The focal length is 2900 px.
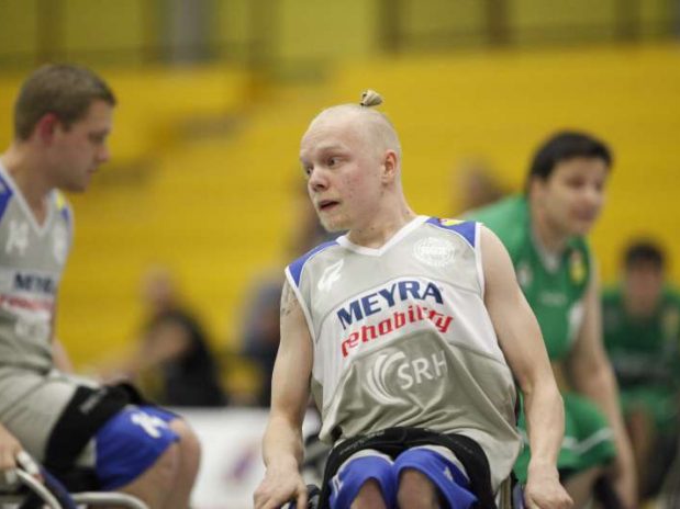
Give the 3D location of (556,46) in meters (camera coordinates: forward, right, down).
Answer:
(29.64, 2.21, -2.13)

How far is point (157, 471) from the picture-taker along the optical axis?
332 inches

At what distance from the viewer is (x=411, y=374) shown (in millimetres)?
6672

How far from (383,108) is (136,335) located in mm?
4091

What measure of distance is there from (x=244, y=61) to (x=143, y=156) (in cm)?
216

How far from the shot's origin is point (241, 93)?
30.8 metres

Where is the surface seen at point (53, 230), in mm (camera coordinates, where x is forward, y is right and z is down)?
(8892, -880, -72)

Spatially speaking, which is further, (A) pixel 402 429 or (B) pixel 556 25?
(B) pixel 556 25

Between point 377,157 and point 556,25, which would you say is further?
point 556,25

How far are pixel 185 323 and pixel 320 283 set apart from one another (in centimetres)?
1188

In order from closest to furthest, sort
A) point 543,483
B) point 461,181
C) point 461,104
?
point 543,483, point 461,181, point 461,104

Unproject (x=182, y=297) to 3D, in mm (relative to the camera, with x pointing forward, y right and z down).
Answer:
(23237, -1260, 348)

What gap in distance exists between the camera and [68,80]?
849cm

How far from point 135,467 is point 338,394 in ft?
5.78

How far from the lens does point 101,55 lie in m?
33.3

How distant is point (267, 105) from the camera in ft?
101

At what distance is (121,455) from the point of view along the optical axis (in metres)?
8.42

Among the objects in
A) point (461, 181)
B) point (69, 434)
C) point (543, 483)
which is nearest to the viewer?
point (543, 483)

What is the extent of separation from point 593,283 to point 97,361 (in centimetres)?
1595

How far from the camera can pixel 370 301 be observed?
6.81m

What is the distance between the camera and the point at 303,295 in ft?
23.0

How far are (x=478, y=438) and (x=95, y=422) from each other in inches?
83.2

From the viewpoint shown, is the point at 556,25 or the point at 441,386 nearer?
the point at 441,386
